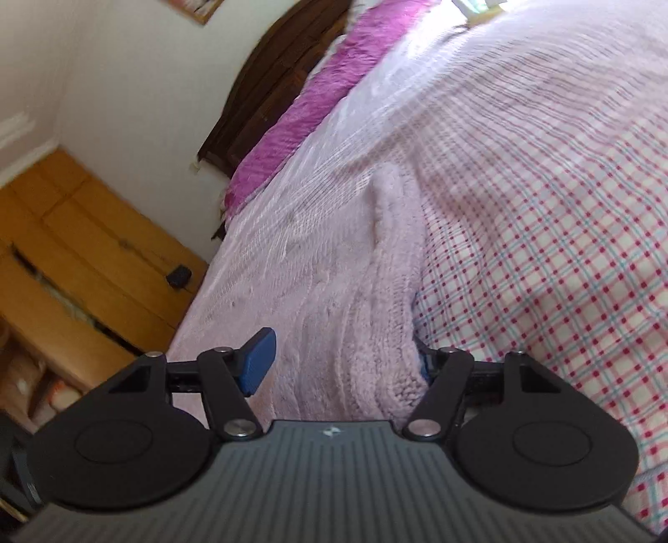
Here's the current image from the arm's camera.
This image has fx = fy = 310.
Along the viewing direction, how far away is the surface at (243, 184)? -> 1.57 meters
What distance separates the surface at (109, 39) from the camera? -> 1.51 meters
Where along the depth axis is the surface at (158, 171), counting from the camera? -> 2.29 meters
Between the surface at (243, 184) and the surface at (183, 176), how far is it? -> 1.10 meters
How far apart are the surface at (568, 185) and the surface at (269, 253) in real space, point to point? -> 0.42 meters
